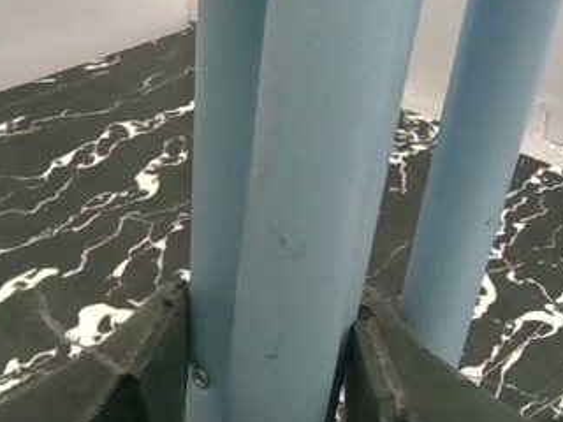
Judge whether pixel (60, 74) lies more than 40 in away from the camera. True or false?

False

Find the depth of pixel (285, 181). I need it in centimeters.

9.5

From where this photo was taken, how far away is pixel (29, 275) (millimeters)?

417

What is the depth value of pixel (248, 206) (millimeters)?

100

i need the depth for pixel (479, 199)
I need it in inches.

5.0

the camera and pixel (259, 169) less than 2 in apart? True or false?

False

